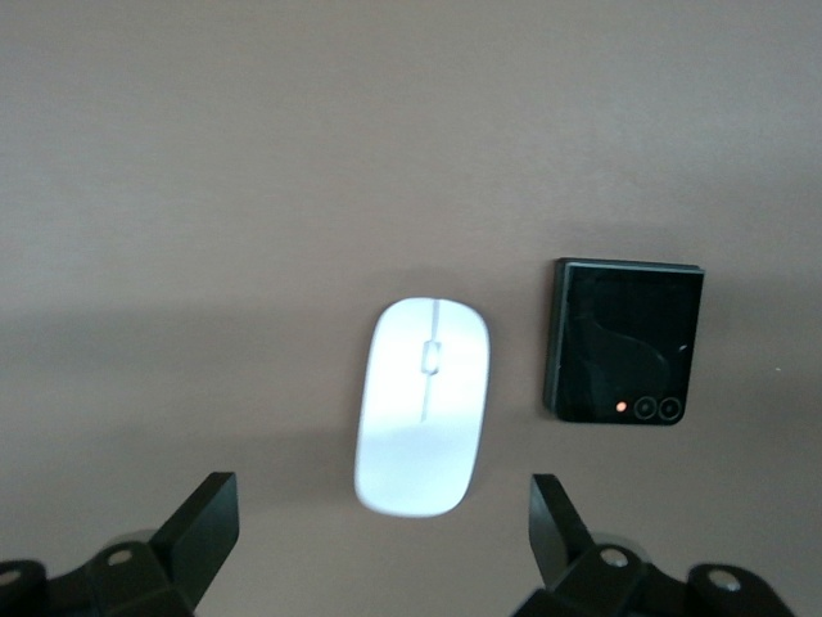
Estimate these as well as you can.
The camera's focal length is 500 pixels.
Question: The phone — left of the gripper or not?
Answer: no

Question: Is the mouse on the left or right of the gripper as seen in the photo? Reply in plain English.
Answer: In the photo, the mouse is found to the right of the gripper.

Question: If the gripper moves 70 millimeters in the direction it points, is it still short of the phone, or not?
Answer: yes

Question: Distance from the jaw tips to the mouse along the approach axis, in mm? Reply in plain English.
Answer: The remaining forward travel before the fingers are even with the mouse is 71 millimeters.

